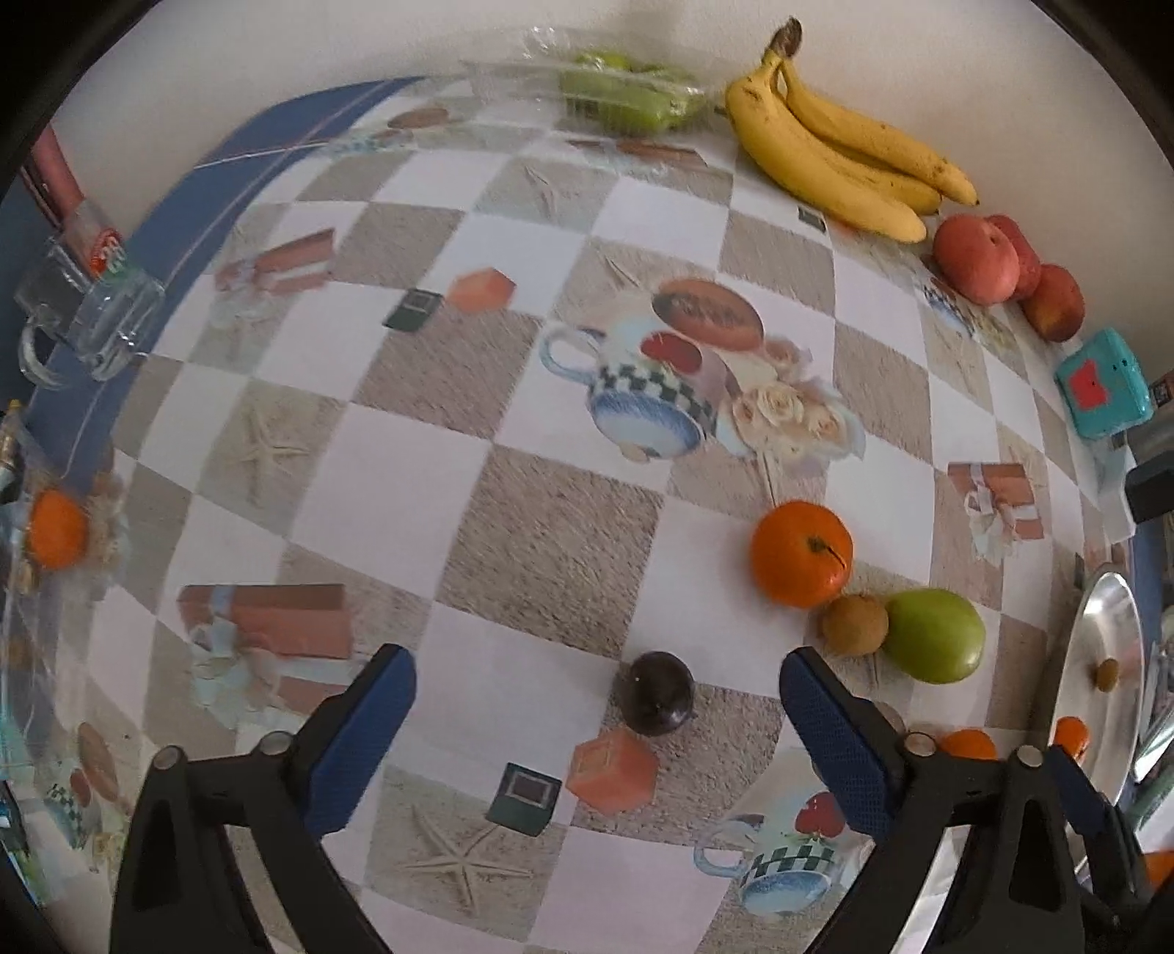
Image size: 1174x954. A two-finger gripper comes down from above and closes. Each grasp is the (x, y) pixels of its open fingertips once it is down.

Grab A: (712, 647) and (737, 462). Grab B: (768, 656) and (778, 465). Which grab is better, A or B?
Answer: B

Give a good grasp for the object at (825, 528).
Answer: [[782, 652], [790, 473]]

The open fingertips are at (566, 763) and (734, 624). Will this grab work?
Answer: Yes

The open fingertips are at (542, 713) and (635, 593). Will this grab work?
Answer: No

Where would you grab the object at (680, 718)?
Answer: [[610, 754], [690, 627]]

